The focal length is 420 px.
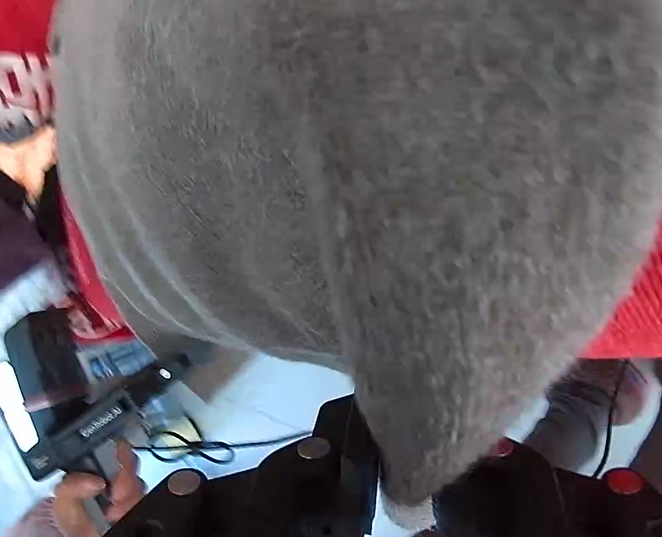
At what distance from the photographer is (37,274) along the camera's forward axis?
88.7 cm

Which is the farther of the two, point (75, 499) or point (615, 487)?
point (75, 499)

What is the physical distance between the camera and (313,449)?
0.274 ft

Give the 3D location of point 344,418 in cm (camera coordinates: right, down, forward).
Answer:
(0.2, 3.5, 9.4)

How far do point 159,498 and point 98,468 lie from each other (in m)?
0.243

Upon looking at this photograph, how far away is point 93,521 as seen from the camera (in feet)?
0.723

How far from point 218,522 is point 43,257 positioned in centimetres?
106.4

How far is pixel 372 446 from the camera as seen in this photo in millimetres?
84

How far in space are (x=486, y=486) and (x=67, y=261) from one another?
1131 mm

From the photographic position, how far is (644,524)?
48 mm

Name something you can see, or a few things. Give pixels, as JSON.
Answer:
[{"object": "black cable", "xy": [190, 450]}, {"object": "grey garment", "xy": [375, 100]}]

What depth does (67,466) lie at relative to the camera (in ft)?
0.728

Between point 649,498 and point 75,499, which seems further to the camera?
point 75,499

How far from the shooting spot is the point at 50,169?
2.860 ft

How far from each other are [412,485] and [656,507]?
0.168 ft

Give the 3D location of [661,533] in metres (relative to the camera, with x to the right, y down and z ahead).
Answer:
(0.054, 0.048, 0.045)

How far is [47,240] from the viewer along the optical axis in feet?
2.873
